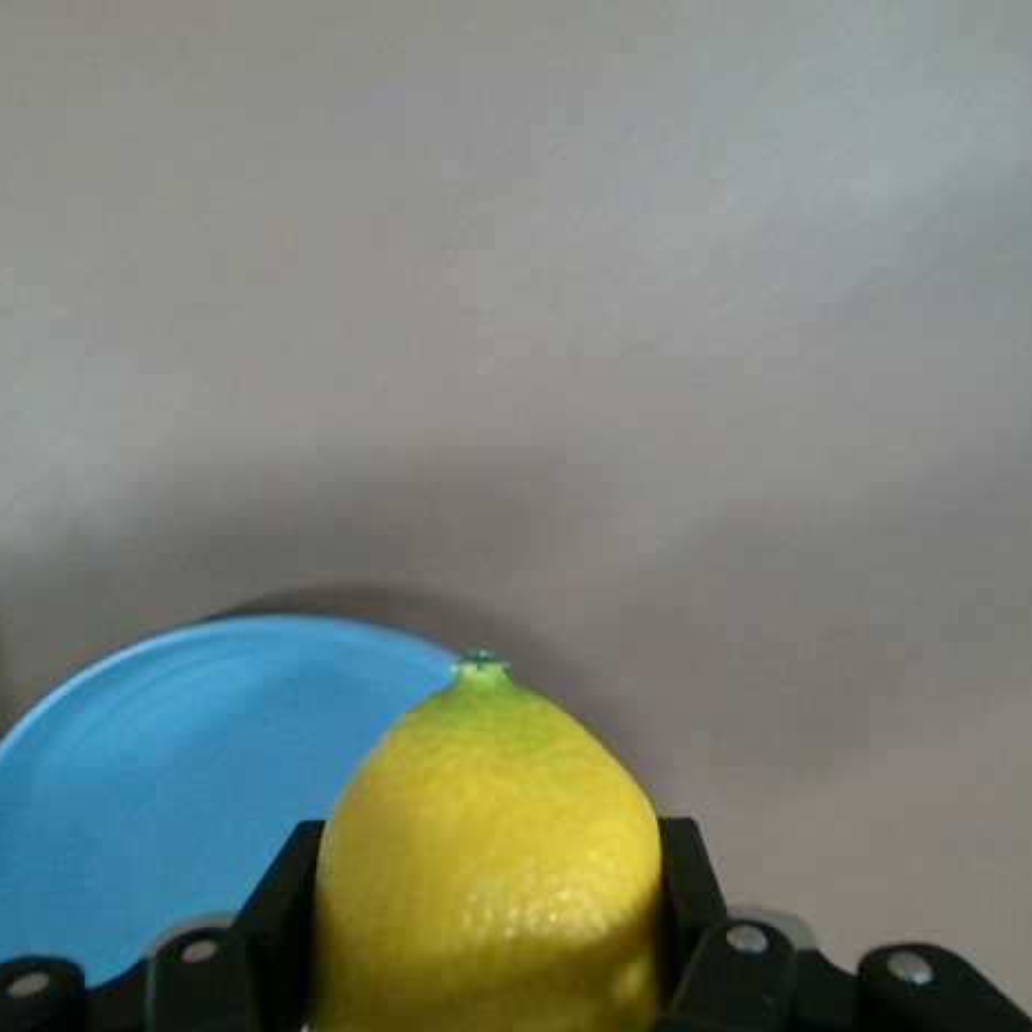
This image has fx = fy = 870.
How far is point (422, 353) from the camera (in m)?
0.244
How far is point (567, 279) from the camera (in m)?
0.242
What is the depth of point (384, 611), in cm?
25.8
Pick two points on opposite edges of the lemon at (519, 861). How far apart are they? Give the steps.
Actual span ≈ 5.3 cm
Endpoints: (319, 861), (660, 861)
Span in pixels = 660 − 319 = 341 px
